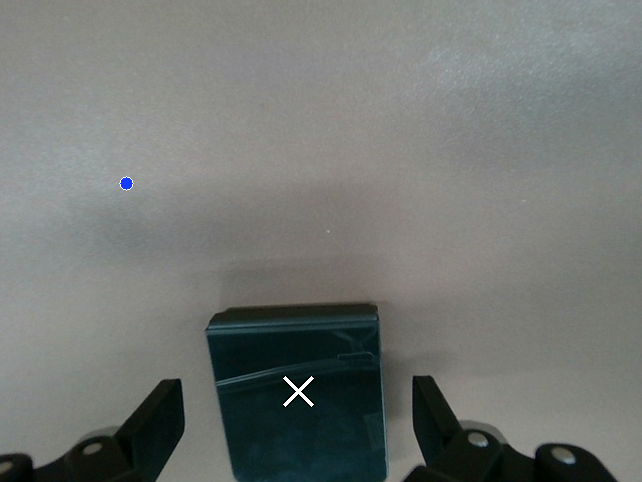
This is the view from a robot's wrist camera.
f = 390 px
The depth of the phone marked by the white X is 15 centimetres.
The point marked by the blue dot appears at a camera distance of 16 centimetres.
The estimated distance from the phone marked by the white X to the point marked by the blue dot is 11 centimetres.
